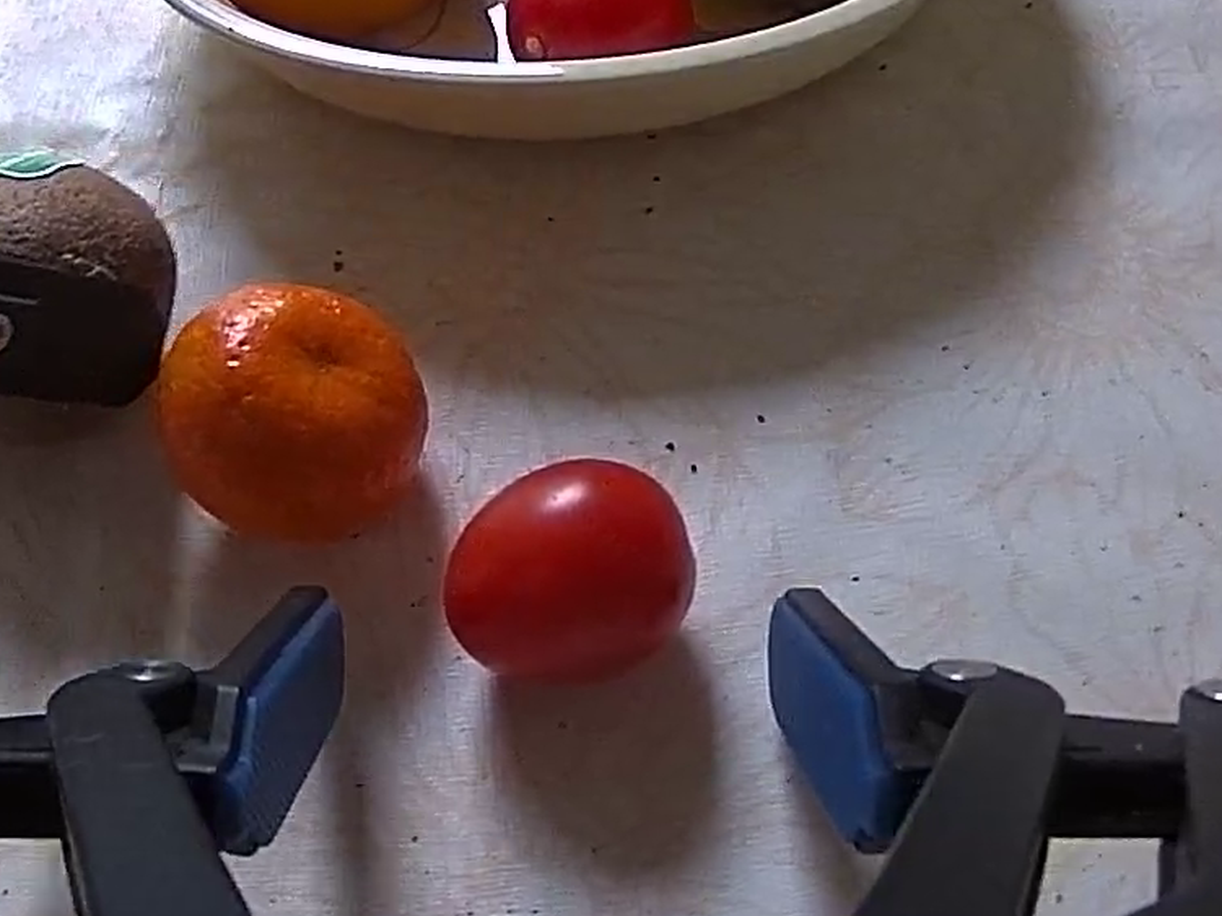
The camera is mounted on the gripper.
### From this camera angle, which side of the red tomato at (x=570, y=578) should you avoid searching to find the smaller orange at (x=288, y=394): left or right?
right

### Suppose an object were set at the exact midpoint of the red tomato at (x=570, y=578) and the smaller orange at (x=288, y=394). Would it show up left of the red tomato at (x=570, y=578) in the image?
yes

### Reading the picture downward from its upper edge, which comes last, the smaller orange at (x=288, y=394) or the red tomato at (x=570, y=578)?
the red tomato

